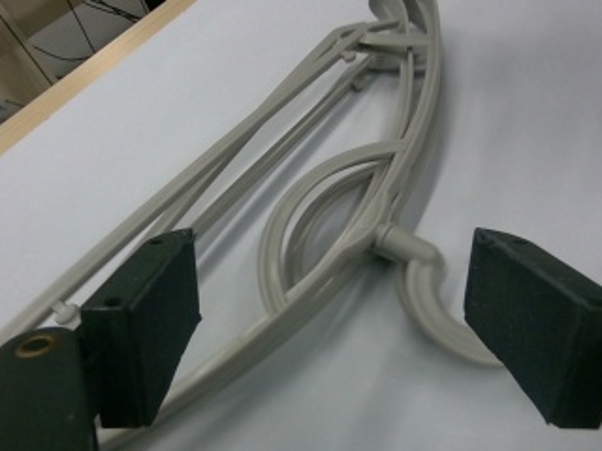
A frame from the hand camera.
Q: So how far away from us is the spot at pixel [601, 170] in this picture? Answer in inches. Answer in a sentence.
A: The depth of the spot at pixel [601, 170] is 8.9 inches.
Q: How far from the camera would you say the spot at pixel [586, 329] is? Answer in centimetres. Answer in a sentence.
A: The distance between the lens and the spot at pixel [586, 329] is 6.8 centimetres.
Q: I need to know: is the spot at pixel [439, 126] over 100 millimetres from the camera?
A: Yes
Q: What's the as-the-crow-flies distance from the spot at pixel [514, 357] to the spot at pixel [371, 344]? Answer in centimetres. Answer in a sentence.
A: The vector from the spot at pixel [514, 357] to the spot at pixel [371, 344] has a length of 11.1 centimetres.
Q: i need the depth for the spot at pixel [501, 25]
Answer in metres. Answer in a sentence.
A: The spot at pixel [501, 25] lies at roughly 0.328 metres from the camera.
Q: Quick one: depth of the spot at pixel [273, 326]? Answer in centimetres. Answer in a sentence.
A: The spot at pixel [273, 326] is at a depth of 17.8 centimetres.
